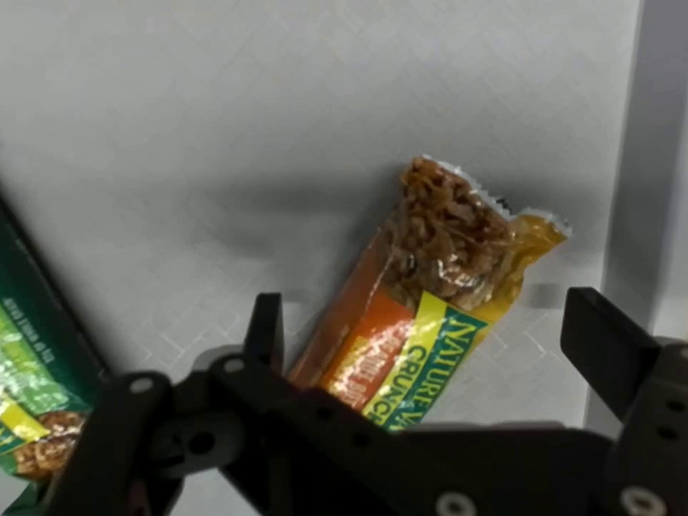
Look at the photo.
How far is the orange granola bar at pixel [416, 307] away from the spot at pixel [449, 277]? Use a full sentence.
The Euclidean distance from the orange granola bar at pixel [416, 307] to the spot at pixel [449, 277] measures 0.012 m.
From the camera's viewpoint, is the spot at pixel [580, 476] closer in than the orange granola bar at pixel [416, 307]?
Yes.
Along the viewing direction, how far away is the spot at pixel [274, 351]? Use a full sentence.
The camera is separated from the spot at pixel [274, 351] by 0.134 m.
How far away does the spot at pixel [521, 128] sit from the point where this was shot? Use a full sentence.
The camera sees the spot at pixel [521, 128] at a depth of 0.159 m.
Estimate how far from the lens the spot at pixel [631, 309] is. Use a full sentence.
Along the camera's viewing axis, the spot at pixel [631, 309] is 0.169 m out.
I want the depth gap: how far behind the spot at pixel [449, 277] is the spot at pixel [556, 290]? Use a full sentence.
The difference in camera distance, the spot at pixel [556, 290] minus the spot at pixel [449, 277], is 0.032 m.
